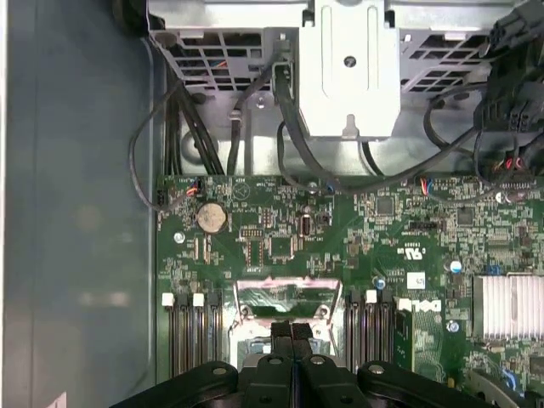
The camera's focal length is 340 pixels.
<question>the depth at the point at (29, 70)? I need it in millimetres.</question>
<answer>118</answer>
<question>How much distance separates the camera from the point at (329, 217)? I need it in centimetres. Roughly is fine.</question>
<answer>24</answer>
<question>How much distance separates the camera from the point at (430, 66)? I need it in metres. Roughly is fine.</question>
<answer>0.20</answer>
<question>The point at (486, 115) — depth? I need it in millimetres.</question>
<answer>188</answer>
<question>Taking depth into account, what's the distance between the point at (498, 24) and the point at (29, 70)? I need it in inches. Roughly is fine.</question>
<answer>8</answer>
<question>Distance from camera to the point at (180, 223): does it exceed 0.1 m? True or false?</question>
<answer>True</answer>
